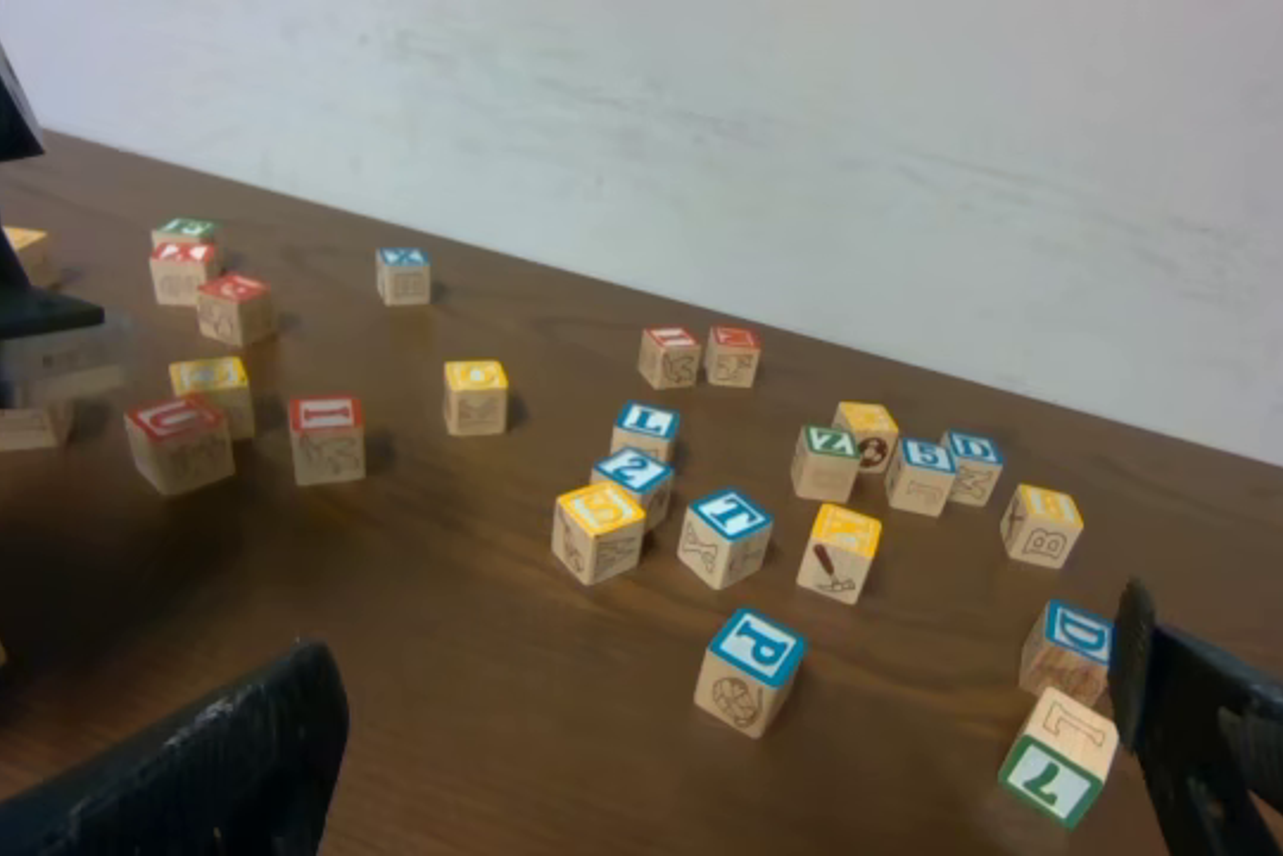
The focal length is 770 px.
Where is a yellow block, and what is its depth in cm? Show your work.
Position in the image: (851, 531)
Endpoints: (816, 519), (878, 541)
Size in the image = sqrt((878 - 816)**2 + (541 - 519)**2) = 66 px
Real size ~ 3.1 cm
Depth = focal length * real size / size in the image = 770 * 3.1 / 66 = 36.2 cm
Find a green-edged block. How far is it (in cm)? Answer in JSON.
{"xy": [1041, 776], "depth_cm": 28.5}
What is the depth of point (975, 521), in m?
0.447
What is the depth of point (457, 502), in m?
0.373
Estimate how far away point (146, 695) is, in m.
0.259
